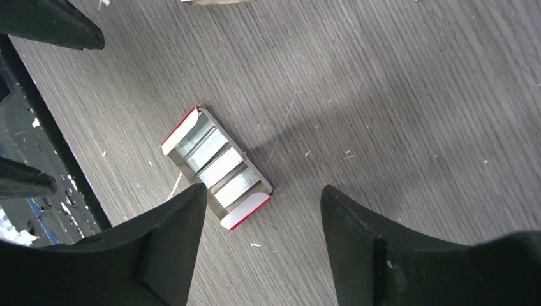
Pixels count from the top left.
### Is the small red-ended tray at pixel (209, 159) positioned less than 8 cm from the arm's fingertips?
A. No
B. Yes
B.

